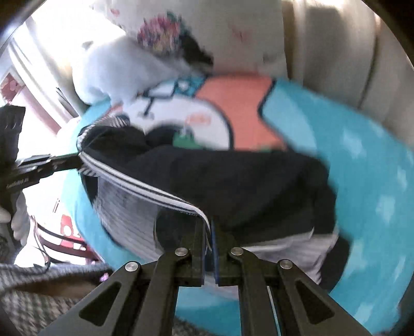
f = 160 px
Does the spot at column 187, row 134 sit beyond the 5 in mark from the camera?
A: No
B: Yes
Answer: B
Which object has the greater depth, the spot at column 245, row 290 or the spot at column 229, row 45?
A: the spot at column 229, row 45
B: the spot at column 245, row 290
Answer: A
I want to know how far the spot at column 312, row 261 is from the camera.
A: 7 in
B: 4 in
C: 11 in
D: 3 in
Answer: B
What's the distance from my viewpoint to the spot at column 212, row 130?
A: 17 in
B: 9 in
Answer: B
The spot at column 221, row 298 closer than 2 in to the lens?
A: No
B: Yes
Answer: A
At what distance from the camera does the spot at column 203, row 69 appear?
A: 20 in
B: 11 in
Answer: B
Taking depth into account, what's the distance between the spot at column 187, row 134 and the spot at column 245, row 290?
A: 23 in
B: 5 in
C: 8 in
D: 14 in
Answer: C
